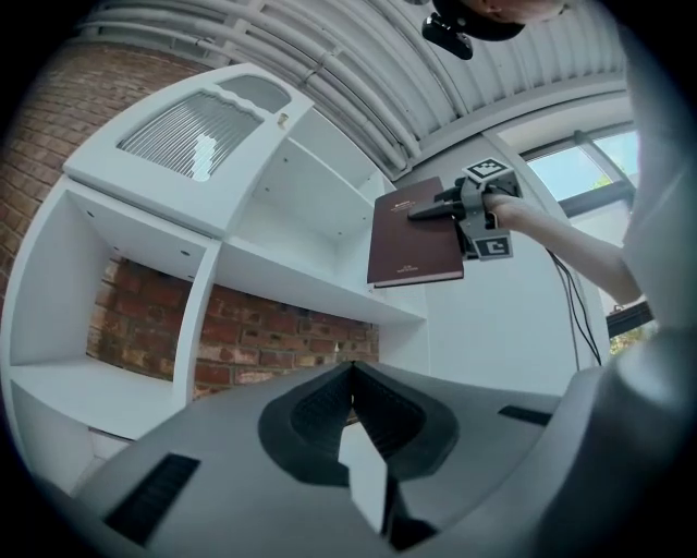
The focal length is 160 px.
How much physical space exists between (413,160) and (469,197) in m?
1.483

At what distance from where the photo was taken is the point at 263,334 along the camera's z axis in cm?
45.9

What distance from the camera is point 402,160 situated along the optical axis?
3.765 ft

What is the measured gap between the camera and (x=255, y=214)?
46.7cm

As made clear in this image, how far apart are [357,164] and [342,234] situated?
0.341 meters

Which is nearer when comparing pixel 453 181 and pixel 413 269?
pixel 413 269

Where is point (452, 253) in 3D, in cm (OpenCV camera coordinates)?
(15.2, -3.9, 21.6)

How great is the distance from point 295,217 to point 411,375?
60.5cm

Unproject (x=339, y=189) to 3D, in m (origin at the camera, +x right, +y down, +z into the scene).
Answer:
(-0.029, -0.273, 0.457)

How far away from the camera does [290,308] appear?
21.55 inches

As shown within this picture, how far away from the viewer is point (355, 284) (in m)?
0.547

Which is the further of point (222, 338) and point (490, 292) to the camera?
point (490, 292)

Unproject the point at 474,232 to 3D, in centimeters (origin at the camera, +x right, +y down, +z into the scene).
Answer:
(17.2, -6.5, 18.9)

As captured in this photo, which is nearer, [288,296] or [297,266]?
[297,266]

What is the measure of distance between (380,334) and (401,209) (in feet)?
1.980

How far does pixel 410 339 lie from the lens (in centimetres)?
64.9

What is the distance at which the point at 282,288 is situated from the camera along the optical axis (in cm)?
34.3

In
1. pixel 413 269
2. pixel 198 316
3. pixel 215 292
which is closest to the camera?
pixel 198 316

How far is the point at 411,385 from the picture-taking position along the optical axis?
0.228 ft

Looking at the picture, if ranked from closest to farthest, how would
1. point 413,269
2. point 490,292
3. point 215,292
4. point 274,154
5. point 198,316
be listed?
point 198,316 < point 413,269 < point 274,154 < point 215,292 < point 490,292

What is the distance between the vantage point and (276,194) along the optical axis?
46.9 cm

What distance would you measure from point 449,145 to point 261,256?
1762 millimetres

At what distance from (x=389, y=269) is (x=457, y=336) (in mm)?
784
